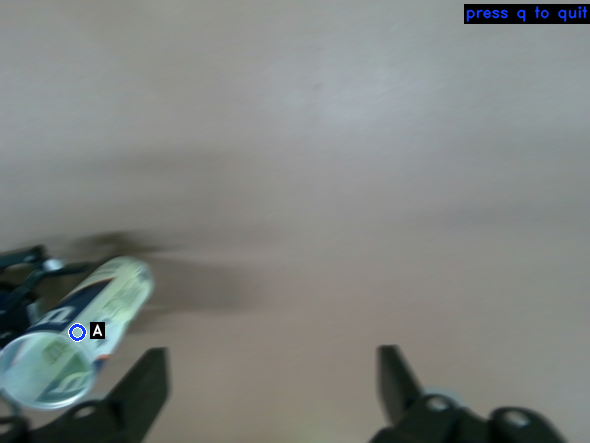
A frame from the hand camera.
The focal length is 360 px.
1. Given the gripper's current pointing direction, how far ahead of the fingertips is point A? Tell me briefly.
0.152 m along the approach axis.
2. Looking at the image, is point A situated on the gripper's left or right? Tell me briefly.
Should be left.
